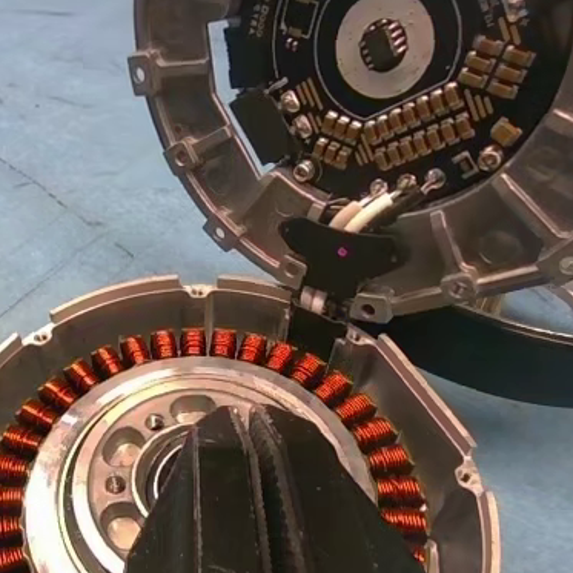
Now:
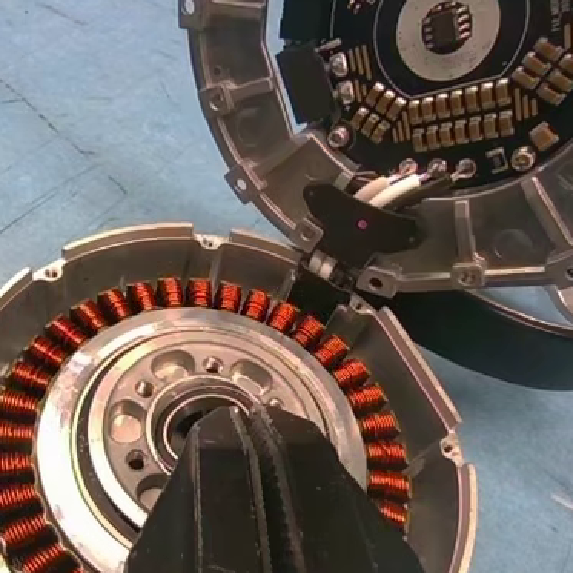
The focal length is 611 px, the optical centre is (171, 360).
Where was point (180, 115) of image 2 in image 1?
hidden
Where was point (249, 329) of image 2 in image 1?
[243, 372]
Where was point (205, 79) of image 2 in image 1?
[168, 138]
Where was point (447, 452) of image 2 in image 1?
[465, 481]
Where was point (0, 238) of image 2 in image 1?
[11, 312]
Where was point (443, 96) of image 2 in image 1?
[396, 111]
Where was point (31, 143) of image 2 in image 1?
[40, 221]
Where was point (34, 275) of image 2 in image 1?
[23, 341]
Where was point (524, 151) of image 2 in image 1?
[489, 150]
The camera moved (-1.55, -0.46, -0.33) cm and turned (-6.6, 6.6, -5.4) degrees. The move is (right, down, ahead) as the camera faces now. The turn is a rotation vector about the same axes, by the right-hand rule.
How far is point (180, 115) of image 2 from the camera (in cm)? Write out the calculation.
Same point in image 1: hidden, so can't triangulate
Estimated depth: about 20.4 cm
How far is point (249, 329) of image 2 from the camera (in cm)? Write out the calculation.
Same point in image 1: (243, 372)
Lens distortion: small
With the camera's turn undone = (243, 372) rotated by (6.6, -6.6, 5.4) degrees = (174, 305)
Shift in x = 174 - 249 = -75 px
Pixels from centre = 174 - 171 = 3 px
Depth = (focal length * move right - pixels from centre * move ahead) / shift = (611 * (-1.55) - 3 * (-0.33)) / (-75) = (-947.05 - (-0.99)) / (-75) = -946.06 / (-75) = 12.6 cm
